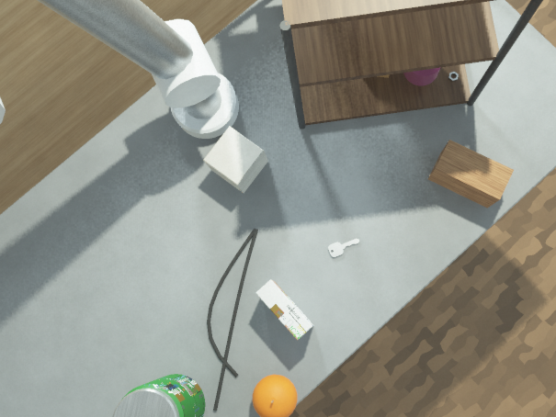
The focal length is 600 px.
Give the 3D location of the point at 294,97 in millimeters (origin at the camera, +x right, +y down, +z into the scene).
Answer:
(22, -143, 776)

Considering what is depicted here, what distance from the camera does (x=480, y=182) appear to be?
802mm

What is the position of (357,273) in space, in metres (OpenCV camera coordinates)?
(0.114, 0.093, 0.863)

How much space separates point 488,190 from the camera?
79.9 cm

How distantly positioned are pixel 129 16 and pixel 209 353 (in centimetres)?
48.2

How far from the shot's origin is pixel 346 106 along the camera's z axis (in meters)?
0.896

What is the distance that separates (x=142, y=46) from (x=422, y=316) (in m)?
1.181

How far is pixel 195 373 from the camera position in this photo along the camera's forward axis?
2.821 feet

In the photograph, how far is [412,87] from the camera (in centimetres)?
89.2

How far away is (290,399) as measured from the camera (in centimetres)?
79.6

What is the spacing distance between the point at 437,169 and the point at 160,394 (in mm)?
457

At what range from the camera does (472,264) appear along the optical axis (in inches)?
62.91

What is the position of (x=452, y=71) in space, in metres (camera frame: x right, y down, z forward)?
(0.263, -0.207, 0.890)

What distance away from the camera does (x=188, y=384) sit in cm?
81.5

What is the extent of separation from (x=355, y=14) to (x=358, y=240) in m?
0.371

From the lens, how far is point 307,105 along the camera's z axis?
90.2 cm
